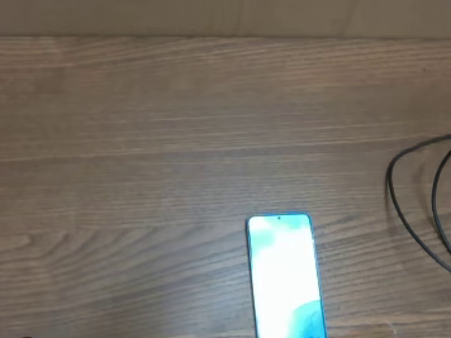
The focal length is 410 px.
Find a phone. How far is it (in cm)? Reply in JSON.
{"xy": [286, 291], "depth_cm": 45.3}
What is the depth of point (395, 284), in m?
0.482
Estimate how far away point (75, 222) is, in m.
0.448
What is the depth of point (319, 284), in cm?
46.6
